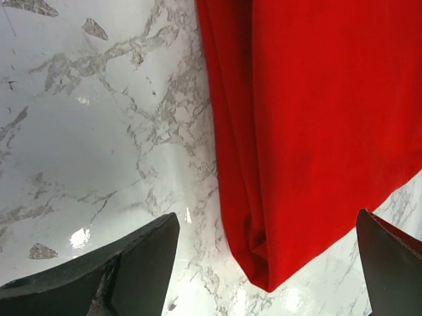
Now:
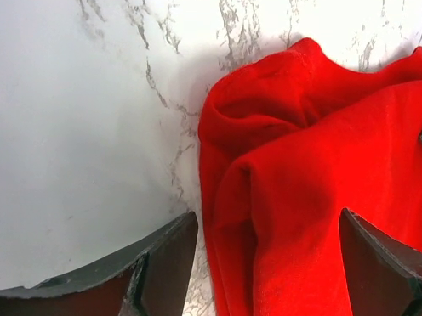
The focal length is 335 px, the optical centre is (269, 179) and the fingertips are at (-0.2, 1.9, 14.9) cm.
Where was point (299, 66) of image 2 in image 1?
out of view
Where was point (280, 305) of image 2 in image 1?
[282, 63]
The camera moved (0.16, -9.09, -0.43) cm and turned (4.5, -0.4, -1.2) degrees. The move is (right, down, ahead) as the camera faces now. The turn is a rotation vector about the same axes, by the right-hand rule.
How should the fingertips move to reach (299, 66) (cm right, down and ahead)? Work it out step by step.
Match in image 1: out of view, so can't triangulate
Depth by eye ≈ 15.3 cm
Right of the camera = (x - centre x) · depth / focal length = (299 - 269) · 15.3 / 335 = 1.4 cm
Down from the camera = (y - centre y) · depth / focal length = (66 - 179) · 15.3 / 335 = -5.2 cm
Offset = (right, down, depth) - fingertips = (1.4, -5.2, 15.3) - (-0.2, 1.9, 14.9) = (1.6, -7.1, 0.4) cm
Between the fingers? no
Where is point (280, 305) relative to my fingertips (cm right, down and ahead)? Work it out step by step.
Match in image 1: (282, 63)
Lens distortion: small
Corrected for the turn = (282, 63) rotated by (-4.5, 0.4, 1.2) degrees = (286, 92)
Disparity in y = 92 - 305 = -213 px
Pixels from centre = 92 - 179 = -87 px
Depth = (focal length · move down - pixels from centre · move ahead) / disparity = (335 · (-9.09) - (-87) · (-0.43)) / (-213) = (-3045.15 - 37.41) / (-213) = -3082.56 / (-213) = 14.5 cm
Right of the camera = (x - centre x) · depth / focal length = (280 - 269) · 14.5 / 335 = 0.5 cm
Down from the camera = (y - centre y) · depth / focal length = (305 - 179) · 14.5 / 335 = 5.5 cm
Offset = (right, down, depth) - fingertips = (0.5, 5.5, 14.5) - (-0.2, 1.9, 14.9) = (0.7, 3.6, -0.4) cm
Between the fingers? no
